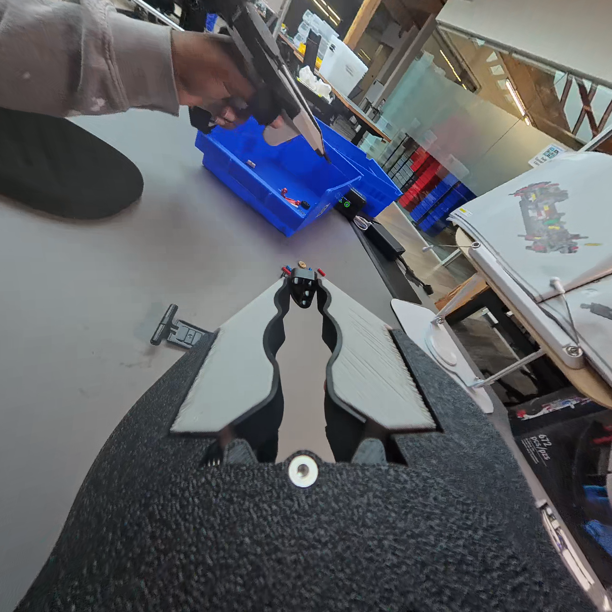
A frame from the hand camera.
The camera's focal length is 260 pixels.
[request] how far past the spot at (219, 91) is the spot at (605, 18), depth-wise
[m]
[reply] 2.56 m
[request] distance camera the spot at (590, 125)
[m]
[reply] 2.96 m
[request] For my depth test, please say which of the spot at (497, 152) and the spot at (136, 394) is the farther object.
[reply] The spot at (497, 152)
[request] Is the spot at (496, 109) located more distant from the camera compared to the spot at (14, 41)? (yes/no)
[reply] Yes
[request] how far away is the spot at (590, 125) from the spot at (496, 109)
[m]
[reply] 1.19 m
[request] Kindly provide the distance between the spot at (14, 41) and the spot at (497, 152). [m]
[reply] 4.88 m
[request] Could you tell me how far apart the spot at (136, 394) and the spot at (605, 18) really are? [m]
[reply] 5.41 m
